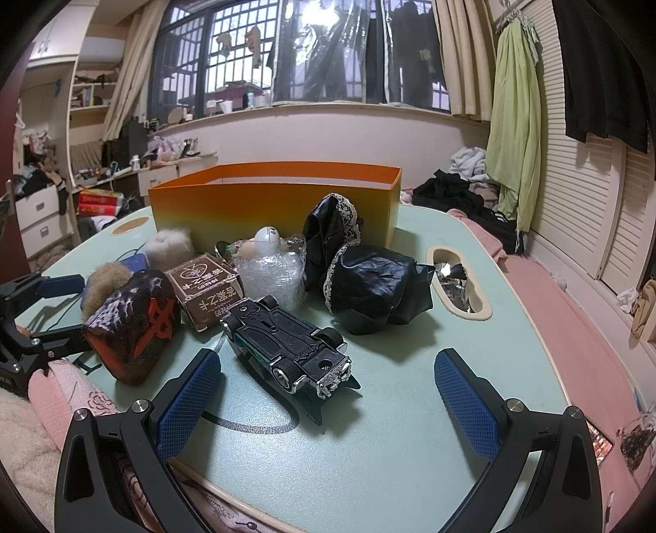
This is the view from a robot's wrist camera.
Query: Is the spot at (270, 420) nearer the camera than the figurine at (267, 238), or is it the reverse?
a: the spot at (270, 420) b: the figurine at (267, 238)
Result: a
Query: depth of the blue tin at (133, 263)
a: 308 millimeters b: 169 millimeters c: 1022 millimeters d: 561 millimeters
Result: b
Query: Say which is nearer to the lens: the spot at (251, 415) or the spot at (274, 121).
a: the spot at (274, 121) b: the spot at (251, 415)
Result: b
